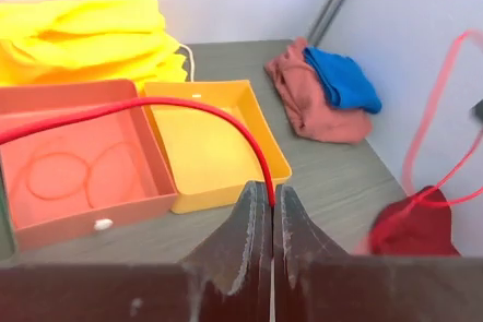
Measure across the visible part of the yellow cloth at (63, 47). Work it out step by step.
Real size ≈ 11.2 cm
Edge pixels: (62, 0), (65, 81)
Size in pixels = √((65 − 62)² + (81 − 0)²) = 81 px
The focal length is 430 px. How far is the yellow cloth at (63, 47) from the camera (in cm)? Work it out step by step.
Depth = focal length × real size / size in pixels = 430 × 11.2 / 81 = 59.5 cm
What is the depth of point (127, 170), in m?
0.60
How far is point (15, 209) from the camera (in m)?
0.51
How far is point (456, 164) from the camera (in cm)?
78.0
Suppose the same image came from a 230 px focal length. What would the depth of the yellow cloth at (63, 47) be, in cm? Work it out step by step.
Depth = focal length × real size / size in pixels = 230 × 11.2 / 81 = 31.8 cm
